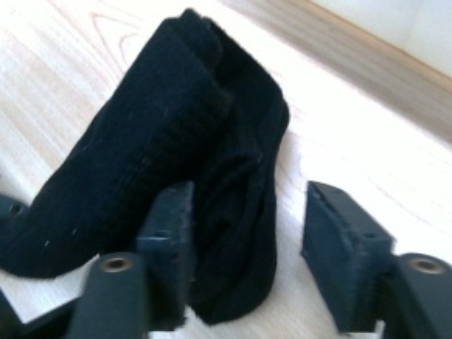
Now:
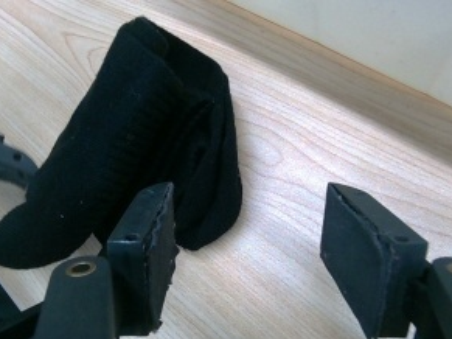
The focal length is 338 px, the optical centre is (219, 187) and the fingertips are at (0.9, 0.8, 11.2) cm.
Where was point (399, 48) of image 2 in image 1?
out of view
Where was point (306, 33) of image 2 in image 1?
[389, 37]
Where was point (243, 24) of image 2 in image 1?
[307, 19]
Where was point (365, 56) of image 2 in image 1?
out of view
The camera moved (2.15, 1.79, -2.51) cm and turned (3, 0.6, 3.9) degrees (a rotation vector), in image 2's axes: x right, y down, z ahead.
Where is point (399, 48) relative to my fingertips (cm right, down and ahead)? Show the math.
In image 1: out of view, so can't triangulate
Depth by eye ≈ 13.5 cm
Right of the camera = (x − centre x) × depth ÷ focal length = (399 − 219) × 13.5 ÷ 338 = 7.2 cm
Down from the camera = (y − centre y) × depth ÷ focal length = (48 − 187) × 13.5 ÷ 338 = -5.6 cm
From the fingertips = (right, down, depth) − fingertips = (7.2, -5.6, 13.5) − (0.9, 0.8, 11.2) = (6.3, -6.4, 2.3) cm
Between the fingers? no
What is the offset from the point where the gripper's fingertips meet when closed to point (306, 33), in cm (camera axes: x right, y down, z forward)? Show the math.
In image 1: (389, 37)
Lens distortion: small
Corrected for the turn = (389, 37) rotated by (-3, -0.6, -3.9) degrees = (371, 48)
Disparity in x = 371 − 306 = 65 px
Pixels from centre = 371 − 219 = 152 px
Depth = (focal length × move right − pixels from centre × move ahead) ÷ disparity = (338 × 2.15 − 152 × (-2.51)) ÷ 65 = (726.7 − (-381.52)) ÷ 65 = 1108.22 ÷ 65 = 17.0 cm
Right of the camera = (x − centre x) × depth ÷ focal length = (306 − 219) × 17.0 ÷ 338 = 4.4 cm
Down from the camera = (y − centre y) × depth ÷ focal length = (33 − 187) × 17.0 ÷ 338 = -7.7 cm
From the fingertips = (right, down, depth) − fingertips = (4.4, -7.7, 17.0) − (0.9, 0.8, 11.2) = (3.5, -8.5, 5.8) cm
Between the fingers? no
